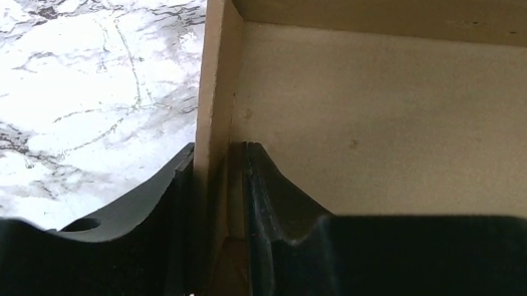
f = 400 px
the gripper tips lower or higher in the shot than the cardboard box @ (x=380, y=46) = lower
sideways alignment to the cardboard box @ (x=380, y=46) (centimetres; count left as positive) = -6.2
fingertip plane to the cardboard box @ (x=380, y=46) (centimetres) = 3.2
